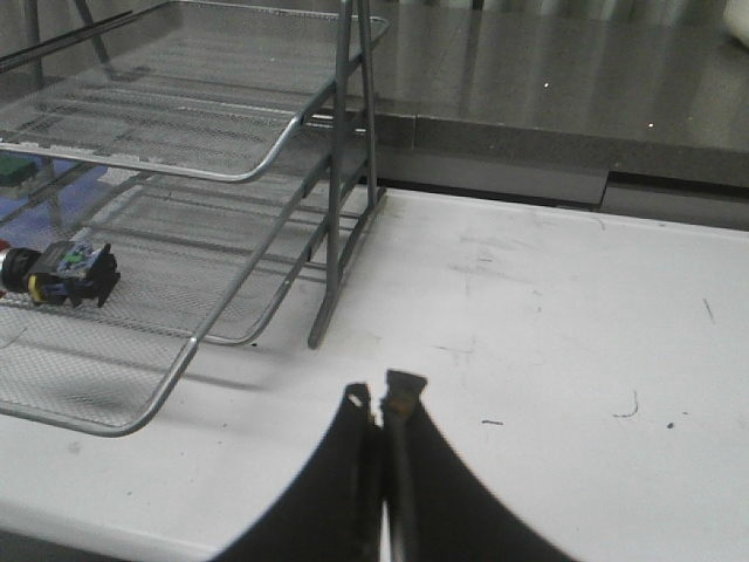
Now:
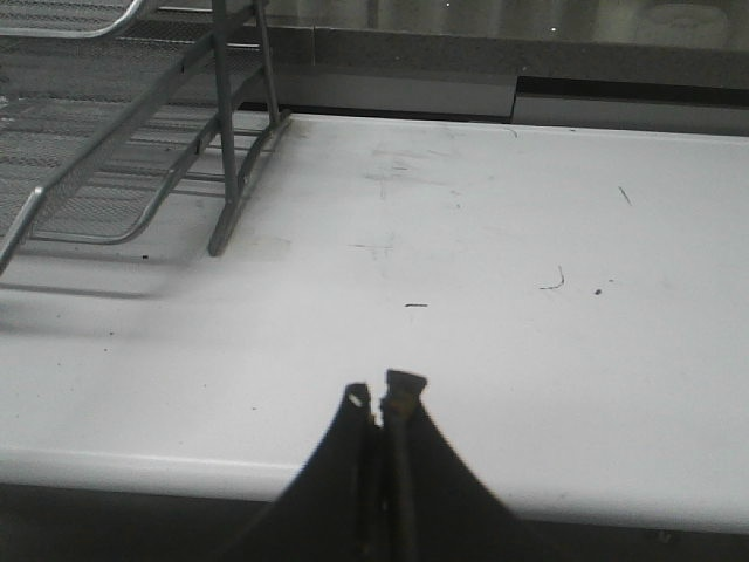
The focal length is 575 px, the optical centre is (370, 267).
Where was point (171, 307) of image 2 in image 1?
[275, 401]
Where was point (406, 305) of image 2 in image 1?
[483, 421]
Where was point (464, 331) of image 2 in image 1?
[535, 458]
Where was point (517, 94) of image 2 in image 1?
[608, 184]
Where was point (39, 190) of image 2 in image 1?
[194, 339]
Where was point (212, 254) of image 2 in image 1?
[311, 347]
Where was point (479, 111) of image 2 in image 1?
[568, 198]
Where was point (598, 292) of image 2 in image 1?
[671, 425]
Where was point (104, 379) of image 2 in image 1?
[219, 473]
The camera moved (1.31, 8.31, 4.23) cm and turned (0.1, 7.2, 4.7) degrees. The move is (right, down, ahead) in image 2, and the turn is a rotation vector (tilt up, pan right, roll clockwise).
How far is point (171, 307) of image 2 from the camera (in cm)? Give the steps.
Match in image 1: (275, 401)
Lens distortion: small
Without the rotation = (275, 401) rotated by (-0.1, -7.2, -4.7) degrees = (211, 416)
Parallax in y = 416 - 307 = 109 px
Pixels from centre = 416 - 267 = 149 px
Depth = (focal length * move down - pixels from centre * move ahead) / parallax = (575 * 8.31 - 149 * 4.23) / 109 = (4778.25 - 630.27) / 109 = 4147.98 / 109 = 38.1 cm
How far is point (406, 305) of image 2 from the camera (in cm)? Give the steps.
Match in image 1: (483, 421)
Lens distortion: small
Without the rotation = (483, 421) rotated by (-0.1, -7.2, -4.7) degrees = (421, 413)
Parallax in y = 413 - 305 = 108 px
Pixels from centre = 413 - 267 = 146 px
Depth = (focal length * move down - pixels from centre * move ahead) / parallax = (575 * 8.31 - 146 * 4.23) / 108 = (4778.25 - 617.58) / 108 = 4160.67 / 108 = 38.5 cm
